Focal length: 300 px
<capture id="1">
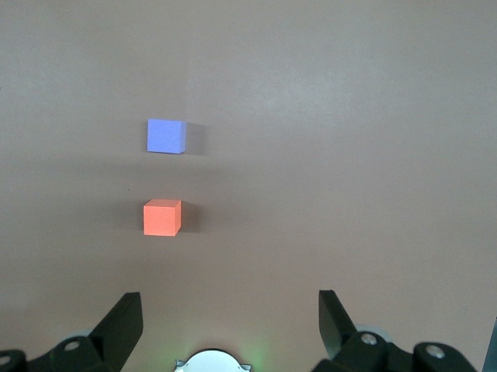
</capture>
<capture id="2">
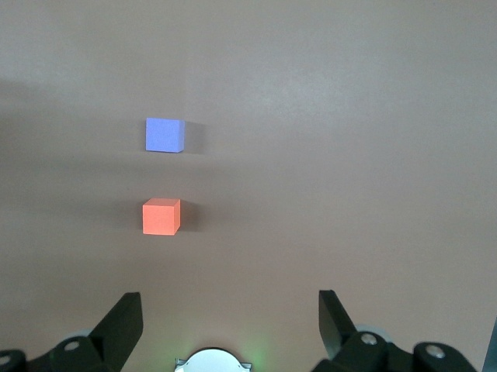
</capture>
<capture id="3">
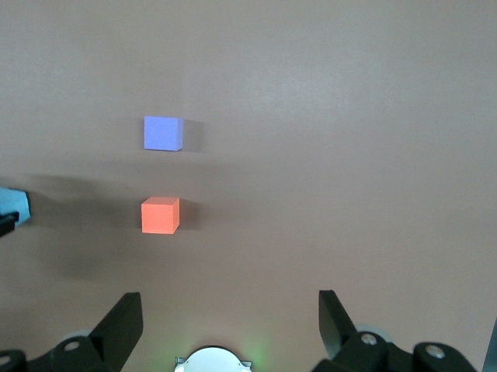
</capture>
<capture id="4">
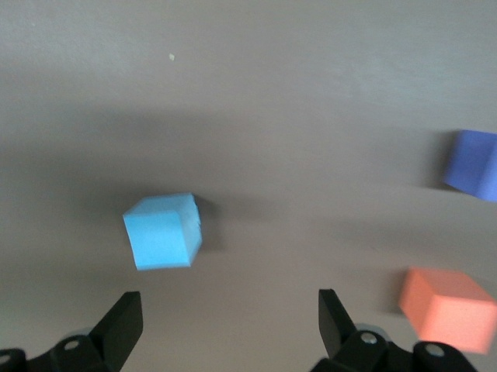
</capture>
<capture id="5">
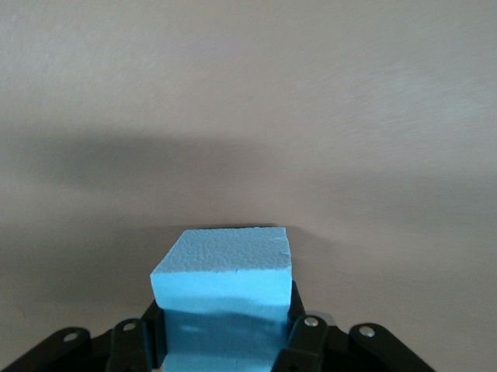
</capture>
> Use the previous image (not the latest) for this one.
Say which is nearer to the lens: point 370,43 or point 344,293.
point 370,43
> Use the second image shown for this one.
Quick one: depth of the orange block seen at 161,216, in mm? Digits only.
588
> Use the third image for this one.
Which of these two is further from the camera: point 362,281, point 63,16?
point 362,281
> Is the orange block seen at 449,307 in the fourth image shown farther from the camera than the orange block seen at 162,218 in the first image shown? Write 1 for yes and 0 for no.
0
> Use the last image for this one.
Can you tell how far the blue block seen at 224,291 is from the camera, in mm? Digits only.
126
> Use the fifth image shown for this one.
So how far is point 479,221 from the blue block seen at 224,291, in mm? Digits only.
154
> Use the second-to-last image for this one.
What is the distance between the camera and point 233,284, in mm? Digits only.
382
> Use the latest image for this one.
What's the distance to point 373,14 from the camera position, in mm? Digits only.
158
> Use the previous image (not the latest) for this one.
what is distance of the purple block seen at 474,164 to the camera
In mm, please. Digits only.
283
